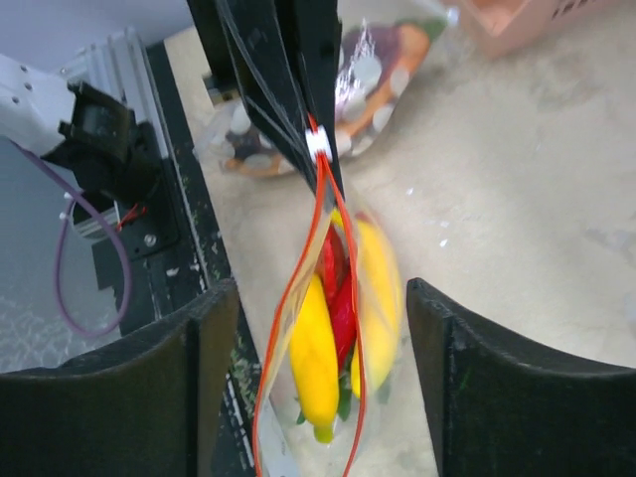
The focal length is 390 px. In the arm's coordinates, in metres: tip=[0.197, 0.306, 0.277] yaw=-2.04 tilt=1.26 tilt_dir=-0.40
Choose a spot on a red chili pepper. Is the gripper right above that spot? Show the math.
Red chili pepper: at (341, 310)
Where the gripper would land: (366, 339)
Error right in the picture ≈ -0.026 m
Error up in the picture ≈ 0.031 m
Picture right, in the arm's axes = (cos(yaw), sin(yaw)) = (cos(-2.04), sin(-2.04)) = (-0.452, -0.892)
Picture up, in the arm's axes = (-sin(yaw), cos(yaw)) = (0.892, -0.452)
Move = error right × picture right + error up × picture up = -0.026 × (-0.452, -0.892) + 0.031 × (0.892, -0.452) = (0.039, 0.009) m
Goal = tip + move = (0.197, 0.306) + (0.039, 0.009) = (0.236, 0.315) m
Length of the move = √(0.039² + 0.009²) = 0.040 m
Lined up (within 0.02 m)? 0.040 ≥ 0.02, so no
